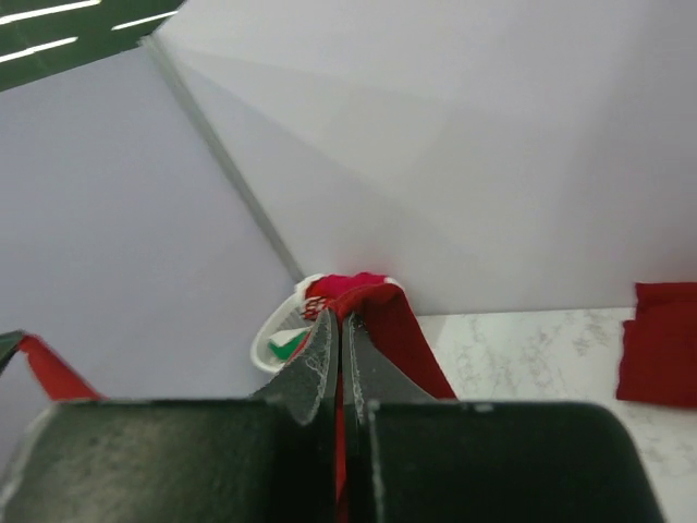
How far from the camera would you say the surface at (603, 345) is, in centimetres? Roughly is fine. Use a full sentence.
Along the camera's viewing axis, the surface at (603, 345) is 81 centimetres out.
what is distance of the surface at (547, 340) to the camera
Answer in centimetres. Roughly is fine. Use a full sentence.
Along the camera's viewing axis, the surface at (547, 340) is 89 centimetres out.
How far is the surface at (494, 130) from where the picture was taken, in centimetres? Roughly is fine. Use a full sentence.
The camera is separated from the surface at (494, 130) by 77 centimetres.
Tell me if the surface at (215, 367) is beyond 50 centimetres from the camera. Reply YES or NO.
YES
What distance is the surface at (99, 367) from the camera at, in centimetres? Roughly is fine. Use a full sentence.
Along the camera's viewing axis, the surface at (99, 367) is 89 centimetres out.
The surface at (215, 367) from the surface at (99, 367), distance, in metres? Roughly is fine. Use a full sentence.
The segment joining the surface at (215, 367) and the surface at (99, 367) has a length of 0.28 metres.
